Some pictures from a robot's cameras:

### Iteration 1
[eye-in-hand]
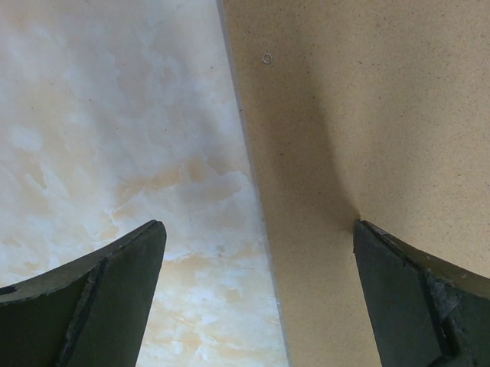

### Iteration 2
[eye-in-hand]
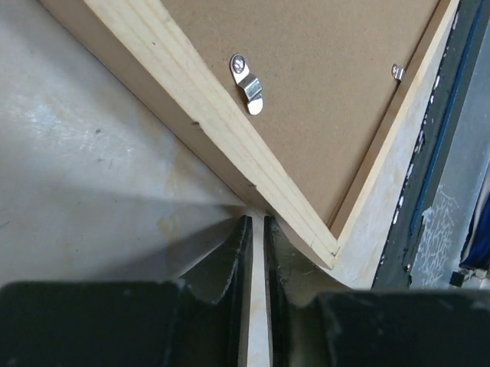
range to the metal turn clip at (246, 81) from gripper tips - 2.5 in
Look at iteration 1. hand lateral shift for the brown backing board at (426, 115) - right 2.5 in
